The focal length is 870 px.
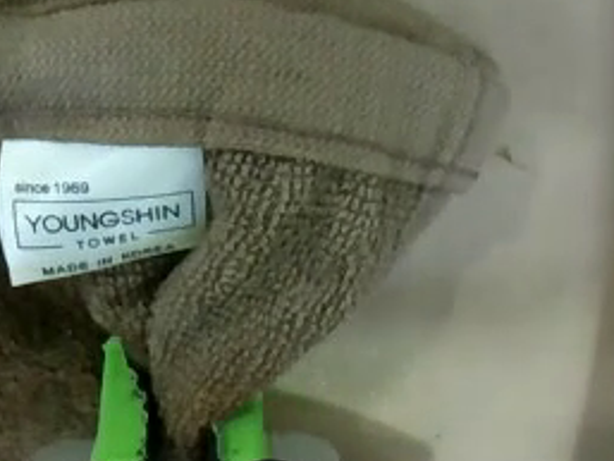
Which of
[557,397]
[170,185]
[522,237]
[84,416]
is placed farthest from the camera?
[557,397]

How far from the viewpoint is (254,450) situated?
4.80 inches

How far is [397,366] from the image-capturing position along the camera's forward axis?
0.174 m

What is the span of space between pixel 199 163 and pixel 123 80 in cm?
1.6

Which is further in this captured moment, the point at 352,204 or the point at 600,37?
the point at 600,37

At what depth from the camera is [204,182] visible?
0.122 m

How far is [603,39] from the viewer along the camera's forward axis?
0.146m

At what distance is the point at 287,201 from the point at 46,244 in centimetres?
3.6

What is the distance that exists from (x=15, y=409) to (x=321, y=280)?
0.058m

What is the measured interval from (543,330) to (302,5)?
85 mm

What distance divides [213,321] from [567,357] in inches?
3.40

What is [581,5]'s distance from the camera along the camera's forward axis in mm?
143

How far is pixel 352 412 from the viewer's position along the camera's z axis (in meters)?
0.178

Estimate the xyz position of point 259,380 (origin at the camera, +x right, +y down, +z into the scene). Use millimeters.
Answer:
(-7, 23, 133)

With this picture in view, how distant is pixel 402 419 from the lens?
181 mm

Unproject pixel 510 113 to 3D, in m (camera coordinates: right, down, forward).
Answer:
(0.036, -0.020, 0.150)

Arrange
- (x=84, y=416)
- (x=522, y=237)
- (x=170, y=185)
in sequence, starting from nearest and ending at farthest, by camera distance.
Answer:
(x=170, y=185) → (x=84, y=416) → (x=522, y=237)

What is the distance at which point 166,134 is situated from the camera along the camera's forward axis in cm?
11.7

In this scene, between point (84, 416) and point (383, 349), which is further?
point (383, 349)

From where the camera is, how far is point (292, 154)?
0.394 feet

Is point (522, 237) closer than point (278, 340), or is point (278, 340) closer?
point (278, 340)

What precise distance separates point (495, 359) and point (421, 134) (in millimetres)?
69

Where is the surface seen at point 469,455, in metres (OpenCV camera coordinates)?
(0.037, 0.050, 0.188)
